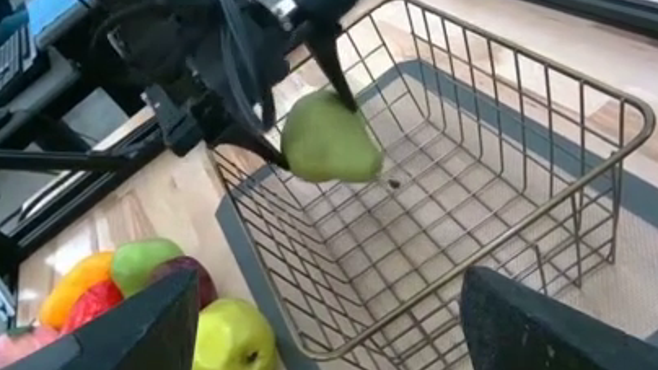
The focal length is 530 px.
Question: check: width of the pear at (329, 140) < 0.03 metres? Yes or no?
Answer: No

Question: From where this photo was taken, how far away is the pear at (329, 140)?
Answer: 0.427 metres

